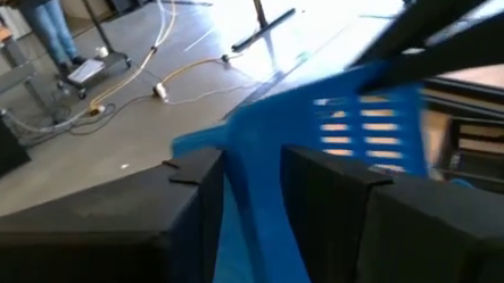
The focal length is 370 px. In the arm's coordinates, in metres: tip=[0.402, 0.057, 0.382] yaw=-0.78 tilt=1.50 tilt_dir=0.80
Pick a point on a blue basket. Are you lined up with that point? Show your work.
Blue basket: pixel (366, 130)
Going straight down, the gripper lands at: (254, 169)
Offset right in the image ≈ 0.048 m
Offset up in the image ≈ 0.046 m
Image right, in the arm's axes = (cos(yaw), sin(yaw)) = (cos(-0.78), sin(-0.78)) = (0.711, -0.703)
Image up, in the arm's axes = (-sin(yaw), cos(yaw)) = (0.703, 0.711)
Move = offset right × image right + offset up × image up = 0.048 × (0.711, -0.703) + 0.046 × (0.703, 0.711) = (0.066, -0.001) m
Goal = tip + move = (0.402, 0.057) + (0.066, -0.001) = (0.468, 0.056) m
Distance to move = √(0.066² + (-0.001)²) = 0.066 m
Lined up (within 0.02 m)? 0.066 ≥ 0.02, so no
